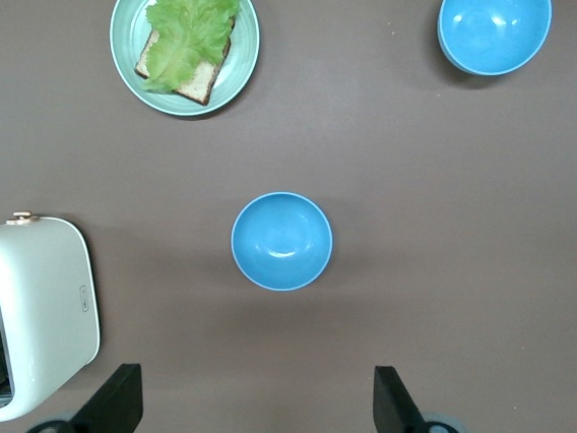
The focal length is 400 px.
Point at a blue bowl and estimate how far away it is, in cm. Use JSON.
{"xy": [282, 239], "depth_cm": 56.2}
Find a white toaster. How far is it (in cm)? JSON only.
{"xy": [24, 285], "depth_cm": 43.7}
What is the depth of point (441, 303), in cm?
58.1
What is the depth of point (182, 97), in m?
0.544
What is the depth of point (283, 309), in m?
0.591
